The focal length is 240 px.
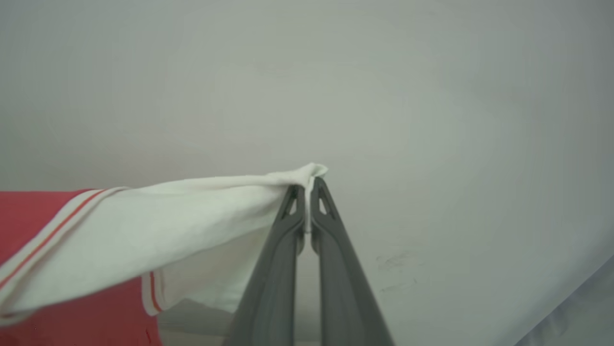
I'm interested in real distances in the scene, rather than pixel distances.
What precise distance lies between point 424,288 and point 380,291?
0.352 feet

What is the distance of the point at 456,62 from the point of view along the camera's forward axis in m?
0.323

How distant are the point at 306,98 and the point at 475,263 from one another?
522 millimetres

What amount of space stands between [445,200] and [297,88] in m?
0.334

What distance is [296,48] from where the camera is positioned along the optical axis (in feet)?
1.006

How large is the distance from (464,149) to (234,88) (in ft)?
1.234

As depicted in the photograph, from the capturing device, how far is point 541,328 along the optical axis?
2.087 ft

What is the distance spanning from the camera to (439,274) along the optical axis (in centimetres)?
52.0

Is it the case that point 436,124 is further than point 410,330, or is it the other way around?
point 410,330

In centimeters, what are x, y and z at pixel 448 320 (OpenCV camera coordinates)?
(38.6, 40.7, 61.6)

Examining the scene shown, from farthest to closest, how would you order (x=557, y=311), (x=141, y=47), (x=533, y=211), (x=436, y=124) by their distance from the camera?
(x=557, y=311) > (x=533, y=211) > (x=436, y=124) > (x=141, y=47)

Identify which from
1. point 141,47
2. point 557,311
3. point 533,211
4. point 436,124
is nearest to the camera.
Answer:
point 141,47

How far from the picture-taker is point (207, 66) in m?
0.311

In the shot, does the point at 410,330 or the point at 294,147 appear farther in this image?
the point at 410,330

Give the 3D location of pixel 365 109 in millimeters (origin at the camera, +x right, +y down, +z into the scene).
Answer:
(88, -91, 347)

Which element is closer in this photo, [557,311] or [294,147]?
[294,147]

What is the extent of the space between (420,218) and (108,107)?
1.788 feet

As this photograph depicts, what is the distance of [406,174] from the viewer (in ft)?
1.314

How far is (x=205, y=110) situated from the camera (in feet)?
1.098

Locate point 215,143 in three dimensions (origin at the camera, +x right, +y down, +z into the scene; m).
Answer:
(-0.139, -0.040, 0.356)

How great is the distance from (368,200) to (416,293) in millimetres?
310

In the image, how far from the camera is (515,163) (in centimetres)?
40.2

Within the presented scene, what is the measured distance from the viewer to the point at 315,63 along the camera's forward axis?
12.43 inches
